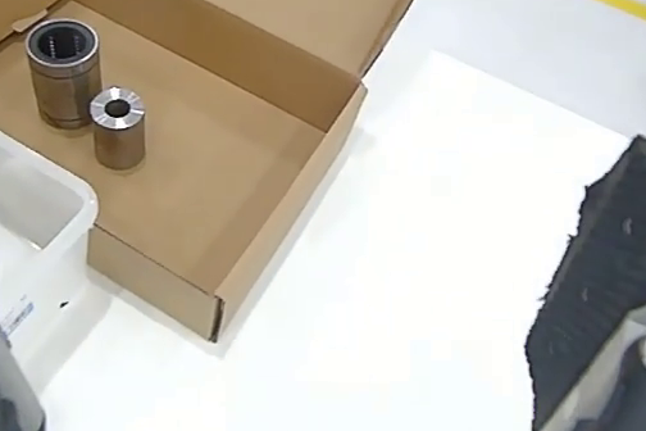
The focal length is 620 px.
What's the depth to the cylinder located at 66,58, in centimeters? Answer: About 45.7 centimeters.
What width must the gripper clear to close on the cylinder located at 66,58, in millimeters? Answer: About 46 millimeters.
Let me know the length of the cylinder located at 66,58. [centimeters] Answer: About 8.1 centimeters.
